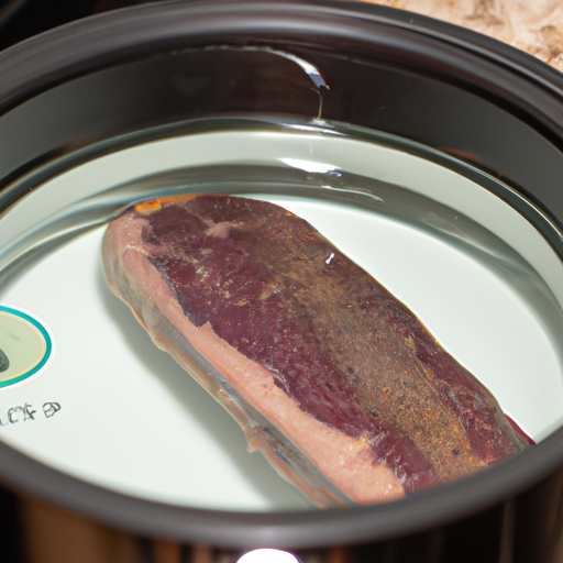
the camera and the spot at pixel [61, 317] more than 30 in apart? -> no
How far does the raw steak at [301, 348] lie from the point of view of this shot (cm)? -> 45.4 cm
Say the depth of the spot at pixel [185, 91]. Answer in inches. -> 21.7 in
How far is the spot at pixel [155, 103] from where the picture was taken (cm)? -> 54.7 cm
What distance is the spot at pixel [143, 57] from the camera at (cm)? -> 52.9 cm
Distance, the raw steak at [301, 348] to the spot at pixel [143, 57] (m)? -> 0.170 m
